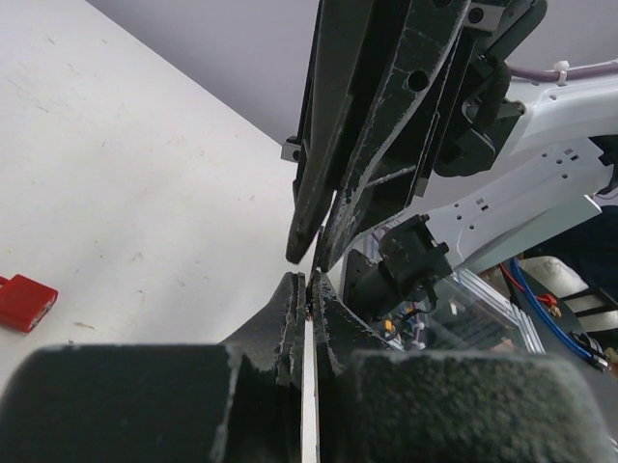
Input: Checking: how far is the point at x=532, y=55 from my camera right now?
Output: Maybe 24.5 in.
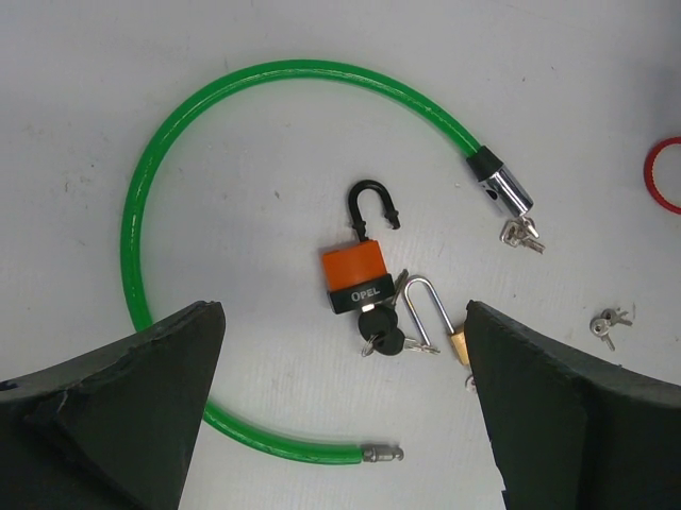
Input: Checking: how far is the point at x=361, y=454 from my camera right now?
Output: Maybe 12.4 in.
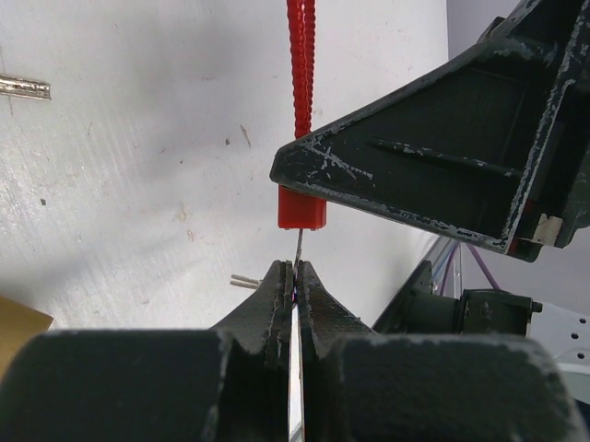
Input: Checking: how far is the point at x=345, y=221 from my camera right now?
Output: Maybe 13.2 in.
